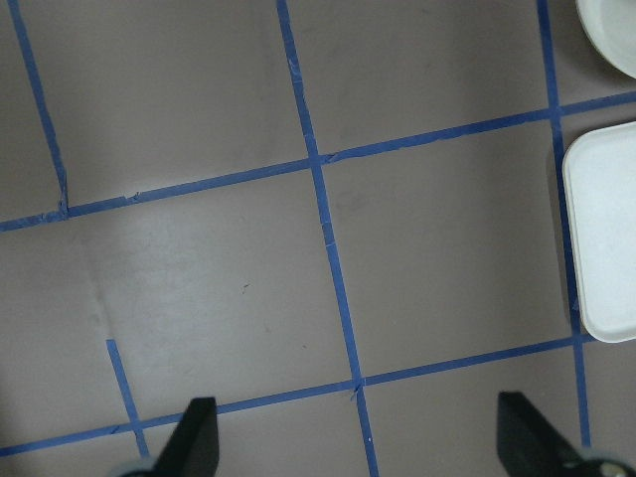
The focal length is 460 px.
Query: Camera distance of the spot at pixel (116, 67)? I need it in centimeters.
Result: 43.4 cm
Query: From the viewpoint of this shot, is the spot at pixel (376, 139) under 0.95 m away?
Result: yes
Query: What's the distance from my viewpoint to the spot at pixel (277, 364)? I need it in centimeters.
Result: 49.2 cm
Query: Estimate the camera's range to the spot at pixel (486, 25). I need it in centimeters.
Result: 43.2 cm
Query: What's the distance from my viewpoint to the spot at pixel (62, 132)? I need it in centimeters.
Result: 44.4 cm
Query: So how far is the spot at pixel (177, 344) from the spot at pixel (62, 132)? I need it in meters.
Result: 0.238 m
